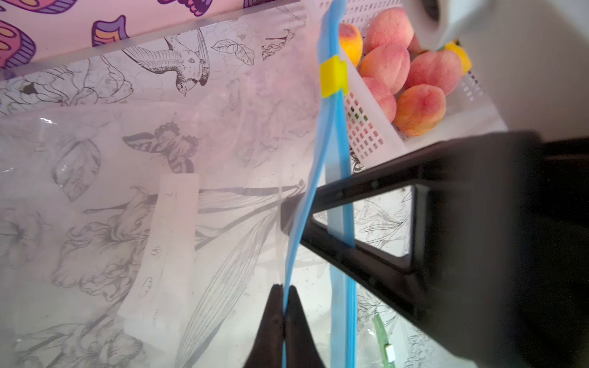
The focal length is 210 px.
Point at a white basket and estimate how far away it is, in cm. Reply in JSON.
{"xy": [369, 121], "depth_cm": 22.7}
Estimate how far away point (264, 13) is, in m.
0.357
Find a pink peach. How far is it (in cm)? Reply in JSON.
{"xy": [385, 64], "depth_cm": 28.9}
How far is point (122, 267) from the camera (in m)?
0.211
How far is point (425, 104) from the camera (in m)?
0.283
